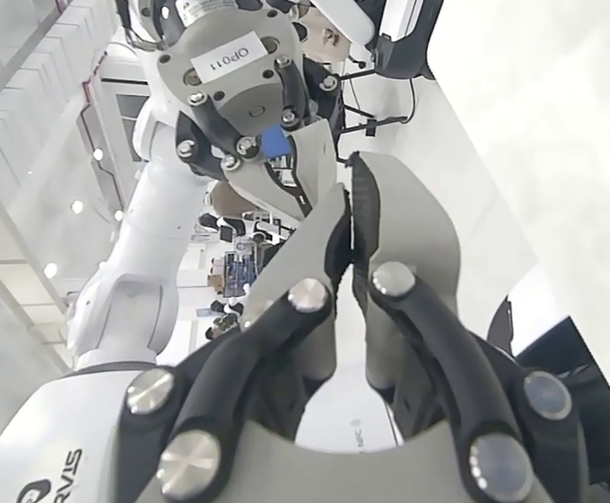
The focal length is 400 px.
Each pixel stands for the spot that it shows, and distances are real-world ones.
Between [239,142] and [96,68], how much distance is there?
19.242ft

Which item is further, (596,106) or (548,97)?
(548,97)

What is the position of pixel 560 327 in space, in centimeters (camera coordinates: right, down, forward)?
(53.1, 15.8, 78.1)

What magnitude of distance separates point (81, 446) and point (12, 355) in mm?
5468

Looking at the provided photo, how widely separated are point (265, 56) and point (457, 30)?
383 mm

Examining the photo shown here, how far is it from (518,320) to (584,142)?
0.725m

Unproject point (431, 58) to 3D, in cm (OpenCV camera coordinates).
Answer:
(18.6, -28.4, 52.5)

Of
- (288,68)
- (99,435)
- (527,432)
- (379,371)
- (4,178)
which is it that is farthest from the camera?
(4,178)

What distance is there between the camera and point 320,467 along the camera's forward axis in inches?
2.73

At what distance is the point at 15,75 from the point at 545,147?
5183 millimetres

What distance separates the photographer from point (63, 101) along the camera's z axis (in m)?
4.659

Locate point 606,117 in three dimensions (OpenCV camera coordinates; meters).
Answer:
(0.229, -0.100, 0.253)

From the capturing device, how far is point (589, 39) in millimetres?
255

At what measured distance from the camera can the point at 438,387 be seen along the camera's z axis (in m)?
0.073

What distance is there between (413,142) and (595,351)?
2164 mm

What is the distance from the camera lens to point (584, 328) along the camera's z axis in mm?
305

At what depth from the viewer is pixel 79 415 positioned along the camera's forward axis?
479 millimetres

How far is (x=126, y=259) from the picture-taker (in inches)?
23.09

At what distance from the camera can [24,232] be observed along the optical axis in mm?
4682

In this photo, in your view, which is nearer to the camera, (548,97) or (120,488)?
(120,488)

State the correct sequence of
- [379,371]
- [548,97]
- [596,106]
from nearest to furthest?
[379,371] → [596,106] → [548,97]

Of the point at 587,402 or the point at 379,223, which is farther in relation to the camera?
the point at 587,402

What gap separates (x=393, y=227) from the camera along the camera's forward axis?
0.306ft
